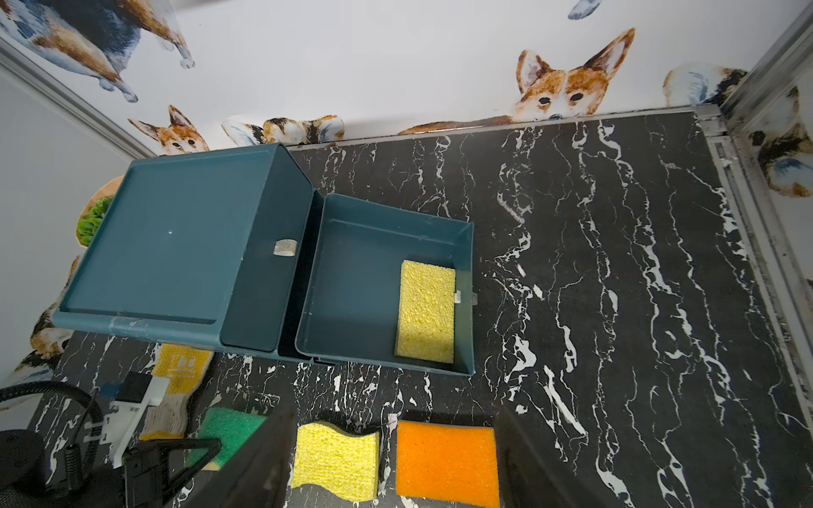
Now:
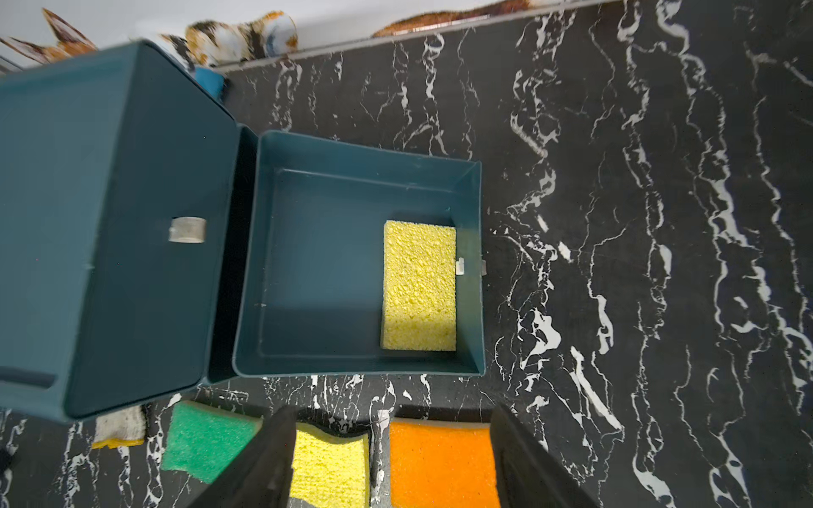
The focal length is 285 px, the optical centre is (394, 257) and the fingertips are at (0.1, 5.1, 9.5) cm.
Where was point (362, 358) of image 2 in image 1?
[380, 362]
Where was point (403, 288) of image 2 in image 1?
[414, 310]
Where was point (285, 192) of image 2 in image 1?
[333, 235]
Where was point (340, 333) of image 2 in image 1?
[364, 341]
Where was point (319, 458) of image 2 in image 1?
[337, 450]
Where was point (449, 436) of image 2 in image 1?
[446, 432]
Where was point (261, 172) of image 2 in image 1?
[323, 220]
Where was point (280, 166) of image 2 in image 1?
[331, 217]
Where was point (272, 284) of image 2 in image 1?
[318, 299]
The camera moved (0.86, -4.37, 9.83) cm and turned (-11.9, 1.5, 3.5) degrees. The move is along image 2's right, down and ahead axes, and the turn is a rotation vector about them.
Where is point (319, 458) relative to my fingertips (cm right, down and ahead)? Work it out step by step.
Match in image 1: (337, 450)
Lens distortion: small
Without the rotation = (337, 450) rotated by (11.9, -1.5, -3.5) degrees = (345, 377)
Shift in y = 377 − 458 = -81 px
Pixels from centre = 377 − 257 = 120 px
Depth = (focal length × move down − pixels from centre × move ahead) / shift = (285 × (-4.37) − 120 × 9.83) / (-81) = (-1245.45 − 1179.6) / (-81) = -2425.05 / (-81) = 29.9 cm
Right of the camera ≈ -8.0 cm
Down from the camera ≈ 19.7 cm
Offset = (right, down, depth) − fingertips = (-8.0, 19.7, 29.9) − (0.1, 5.1, 9.5) = (-8.1, 14.6, 20.4) cm
Between the fingers? no
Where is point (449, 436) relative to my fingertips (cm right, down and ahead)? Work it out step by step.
Match in image 1: (446, 432)
Lens distortion: small
Without the rotation = (446, 432) rotated by (11.9, -1.5, -3.5) degrees = (442, 355)
Shift in y = 355 − 436 = -81 px
Pixels from centre = 355 − 257 = 98 px
Depth = (focal length × move down − pixels from centre × move ahead) / shift = (285 × (-4.37) − 98 × 9.83) / (-81) = (-1245.45 − 963.34) / (-81) = -2208.79 / (-81) = 27.3 cm
Right of the camera ≈ 5.3 cm
Down from the camera ≈ 16.0 cm
Offset = (right, down, depth) − fingertips = (5.3, 16.0, 27.3) − (0.1, 5.1, 9.5) = (5.2, 10.9, 17.8) cm
Between the fingers? no
